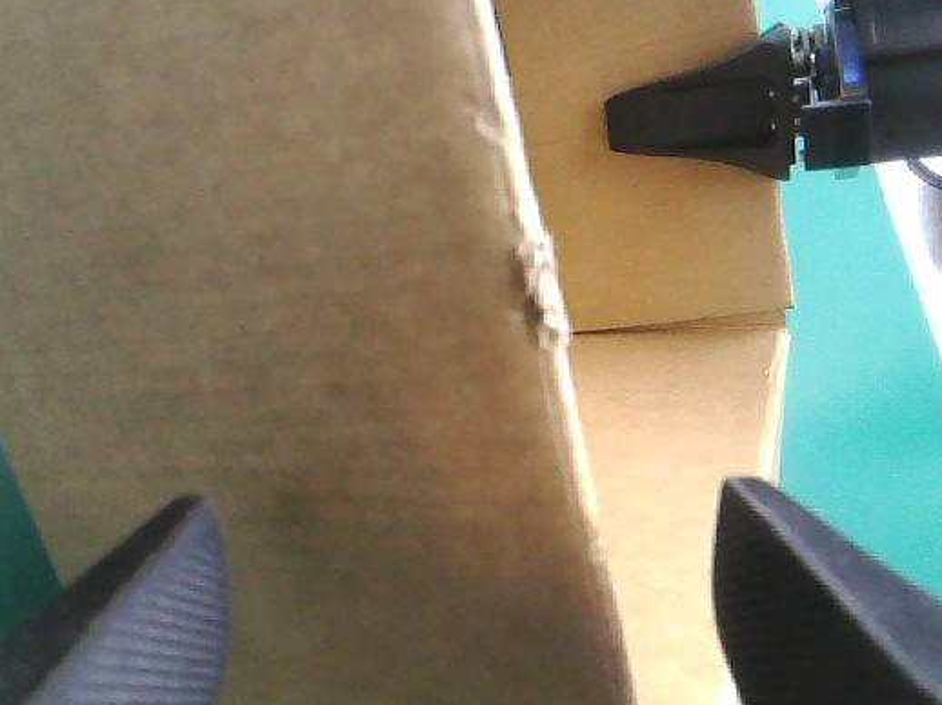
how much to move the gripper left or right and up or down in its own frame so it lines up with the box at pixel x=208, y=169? 3.3 centimeters left; 4.9 centimeters up.
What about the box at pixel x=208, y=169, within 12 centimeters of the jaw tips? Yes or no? Yes.
